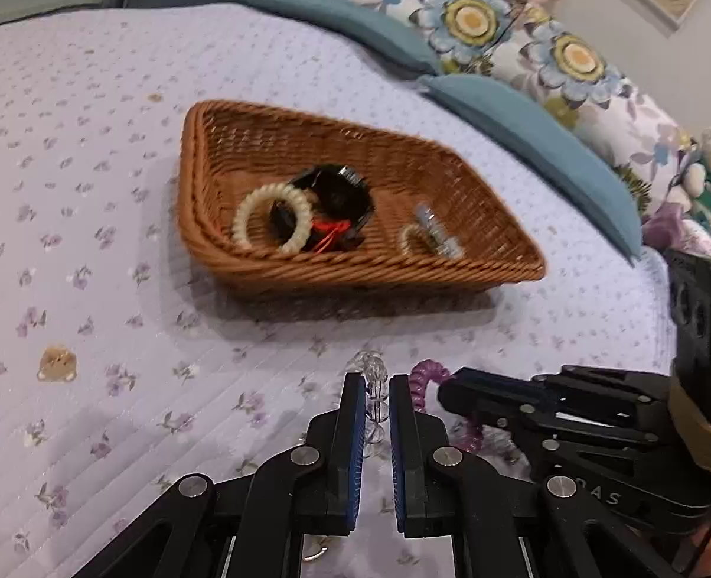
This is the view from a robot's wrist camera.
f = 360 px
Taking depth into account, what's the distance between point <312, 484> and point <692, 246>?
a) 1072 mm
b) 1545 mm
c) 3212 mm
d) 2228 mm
a

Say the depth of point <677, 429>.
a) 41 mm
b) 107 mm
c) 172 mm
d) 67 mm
b

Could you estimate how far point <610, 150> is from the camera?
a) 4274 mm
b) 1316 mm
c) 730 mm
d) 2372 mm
c

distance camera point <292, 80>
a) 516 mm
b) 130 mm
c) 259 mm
a

